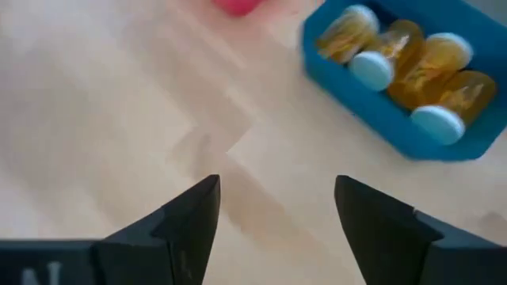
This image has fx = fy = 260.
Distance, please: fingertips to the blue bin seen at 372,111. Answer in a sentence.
Distance from the claw tips to the blue bin seen at 372,111 is estimated at 169mm.
